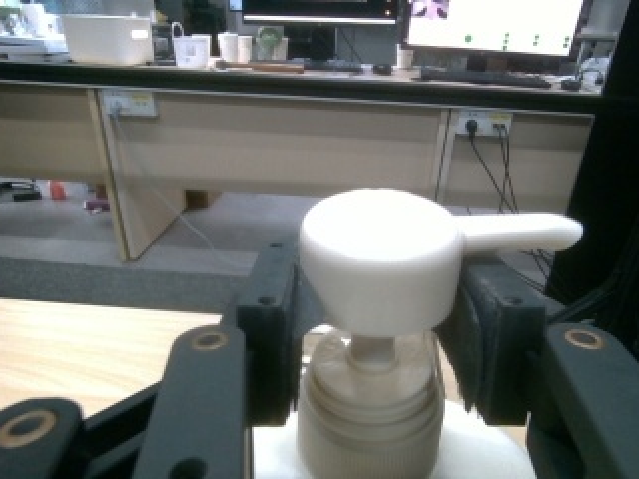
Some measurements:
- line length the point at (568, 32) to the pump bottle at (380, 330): 179 centimeters
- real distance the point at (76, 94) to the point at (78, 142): 17 centimeters
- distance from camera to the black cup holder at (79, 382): black cup holder not found
